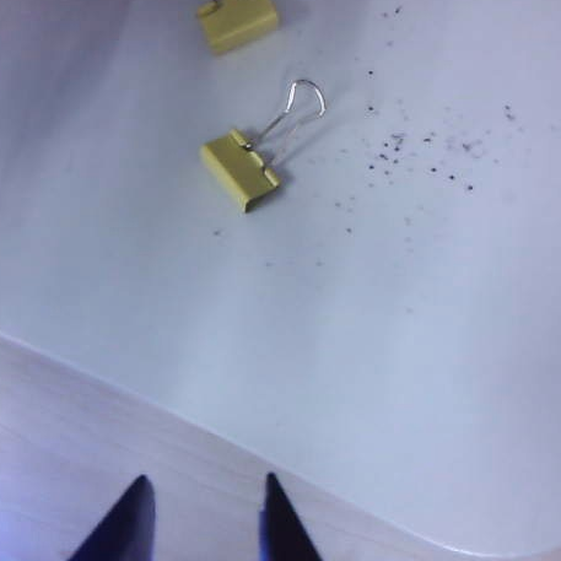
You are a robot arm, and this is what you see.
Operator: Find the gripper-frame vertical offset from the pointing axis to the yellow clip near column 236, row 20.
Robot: Up by 53 mm
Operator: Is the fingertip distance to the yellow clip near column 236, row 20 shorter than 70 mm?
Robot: No
